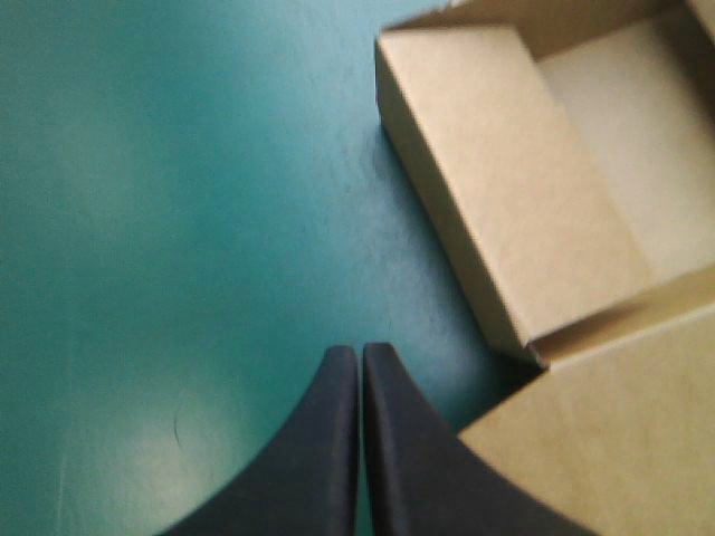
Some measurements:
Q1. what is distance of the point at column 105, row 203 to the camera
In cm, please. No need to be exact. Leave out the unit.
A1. 37

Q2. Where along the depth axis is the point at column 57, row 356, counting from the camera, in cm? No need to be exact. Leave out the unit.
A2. 35

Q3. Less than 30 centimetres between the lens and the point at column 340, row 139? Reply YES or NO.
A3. NO.

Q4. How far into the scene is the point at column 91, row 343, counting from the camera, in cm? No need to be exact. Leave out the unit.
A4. 35

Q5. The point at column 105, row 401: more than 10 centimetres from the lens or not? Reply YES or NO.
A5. YES.

